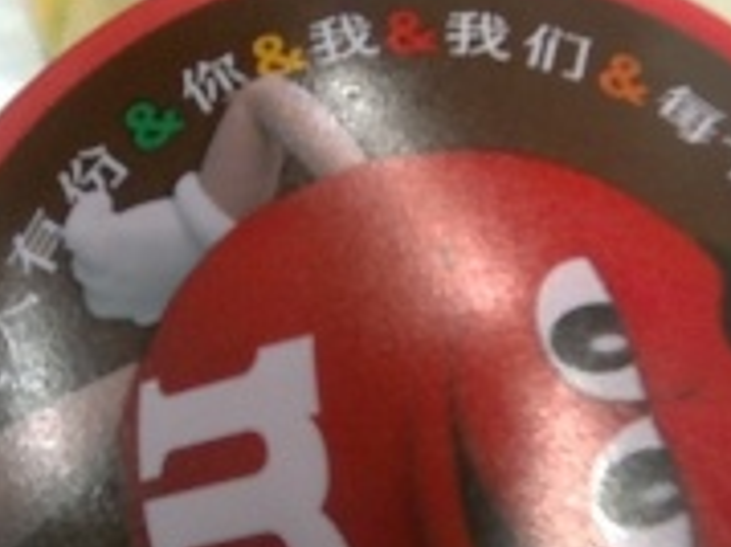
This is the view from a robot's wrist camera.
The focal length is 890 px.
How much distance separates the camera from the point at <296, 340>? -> Around 44 millimetres.
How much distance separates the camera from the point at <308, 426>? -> Around 43 millimetres.
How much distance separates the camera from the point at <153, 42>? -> Around 48 millimetres.
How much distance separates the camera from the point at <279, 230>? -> Around 46 millimetres.
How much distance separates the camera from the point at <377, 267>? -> Around 46 millimetres.
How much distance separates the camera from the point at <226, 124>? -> Around 47 millimetres.
